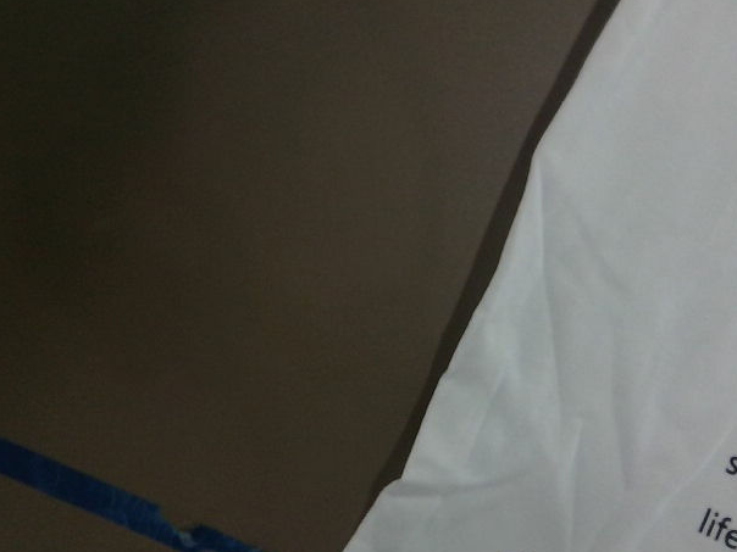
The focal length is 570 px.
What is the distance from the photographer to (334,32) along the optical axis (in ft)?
0.600

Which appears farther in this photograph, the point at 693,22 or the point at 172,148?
the point at 693,22

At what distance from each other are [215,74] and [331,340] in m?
0.091

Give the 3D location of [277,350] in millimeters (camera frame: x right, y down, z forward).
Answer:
(-29, 24, 179)

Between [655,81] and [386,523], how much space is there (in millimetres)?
174

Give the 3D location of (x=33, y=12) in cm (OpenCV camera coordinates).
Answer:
(-10.2, -8.1, 17.2)

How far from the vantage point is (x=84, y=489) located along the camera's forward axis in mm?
170

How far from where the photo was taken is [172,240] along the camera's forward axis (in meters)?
0.175

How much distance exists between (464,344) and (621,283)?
5.8 centimetres

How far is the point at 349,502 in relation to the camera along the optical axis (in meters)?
0.180

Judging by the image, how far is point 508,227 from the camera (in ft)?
0.620

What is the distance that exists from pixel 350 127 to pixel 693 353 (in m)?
0.139

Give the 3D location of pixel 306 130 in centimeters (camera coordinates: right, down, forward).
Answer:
(-2.0, -4.6, 18.1)

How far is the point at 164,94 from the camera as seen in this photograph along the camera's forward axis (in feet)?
0.577

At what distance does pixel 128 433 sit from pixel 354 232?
9.3cm

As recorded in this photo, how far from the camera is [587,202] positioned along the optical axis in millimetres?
193

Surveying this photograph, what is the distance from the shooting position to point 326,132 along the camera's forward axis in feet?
0.597

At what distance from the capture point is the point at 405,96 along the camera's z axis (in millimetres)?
185

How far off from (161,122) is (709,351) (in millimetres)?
196

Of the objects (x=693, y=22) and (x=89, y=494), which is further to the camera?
(x=693, y=22)

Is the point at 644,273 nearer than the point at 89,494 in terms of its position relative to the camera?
No
